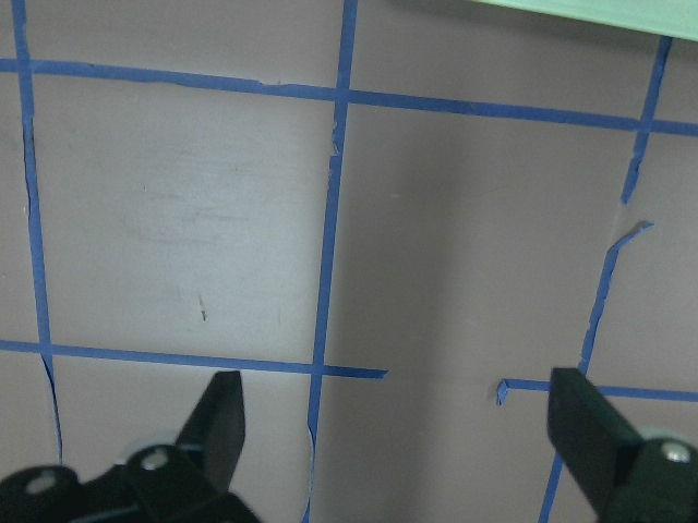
Out of point (412,433) and point (579,155), closest to the camera is point (579,155).
Along the camera's viewing axis, point (9,328) is 17.4 inches out.
The z-distance from the camera to point (155,207) is 16.2 inches.
In the real scene, point (579,155) and point (155,288) are separated by 14.4 inches, point to point.
Point (527,182) is at a depth of 16.2 inches.
Point (285,347) is at a depth of 17.8 inches.
